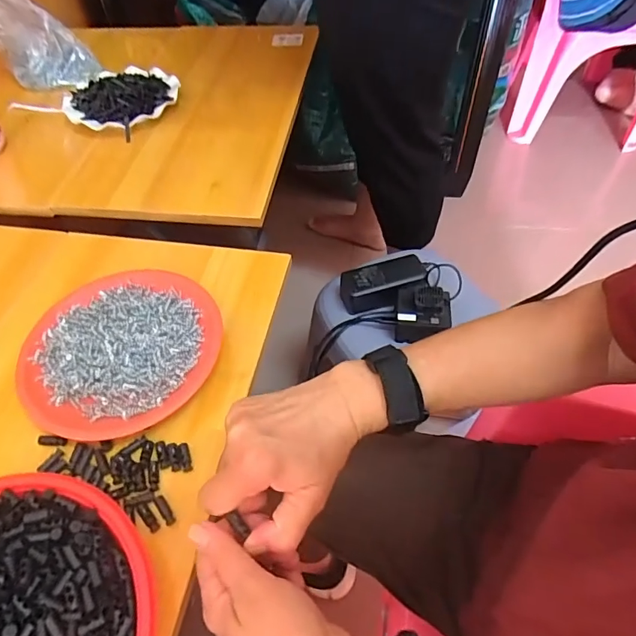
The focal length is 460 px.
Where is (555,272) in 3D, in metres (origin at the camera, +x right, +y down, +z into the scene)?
(0.695, -0.131, 1.409)

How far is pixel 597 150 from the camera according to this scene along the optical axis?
5.017 feet

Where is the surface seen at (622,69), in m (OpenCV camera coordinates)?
(0.980, -0.799, 1.582)

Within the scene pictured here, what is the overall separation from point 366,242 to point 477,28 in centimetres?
55.0

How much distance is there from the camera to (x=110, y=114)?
2.376 feet

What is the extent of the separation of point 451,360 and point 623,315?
103 millimetres

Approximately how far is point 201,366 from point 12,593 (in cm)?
22.2

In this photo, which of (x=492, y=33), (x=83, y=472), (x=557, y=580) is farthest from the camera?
(x=492, y=33)

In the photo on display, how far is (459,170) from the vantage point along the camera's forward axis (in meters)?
1.363

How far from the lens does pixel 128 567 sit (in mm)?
326

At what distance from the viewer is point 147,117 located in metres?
0.723

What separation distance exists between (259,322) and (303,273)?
785 millimetres

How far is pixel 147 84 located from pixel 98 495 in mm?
668

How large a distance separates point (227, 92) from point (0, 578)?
1.013 meters

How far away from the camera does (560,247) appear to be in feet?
4.607

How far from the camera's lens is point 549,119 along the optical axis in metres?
1.544

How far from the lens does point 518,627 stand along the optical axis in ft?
0.907

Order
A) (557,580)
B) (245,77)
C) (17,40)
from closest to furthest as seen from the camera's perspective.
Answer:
1. (557,580)
2. (17,40)
3. (245,77)

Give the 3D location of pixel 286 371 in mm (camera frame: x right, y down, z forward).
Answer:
(-79, 133, 1141)

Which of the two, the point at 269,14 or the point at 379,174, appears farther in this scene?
the point at 269,14

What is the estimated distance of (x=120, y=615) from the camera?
307 mm

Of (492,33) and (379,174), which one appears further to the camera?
(492,33)

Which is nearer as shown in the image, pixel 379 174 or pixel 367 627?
pixel 367 627
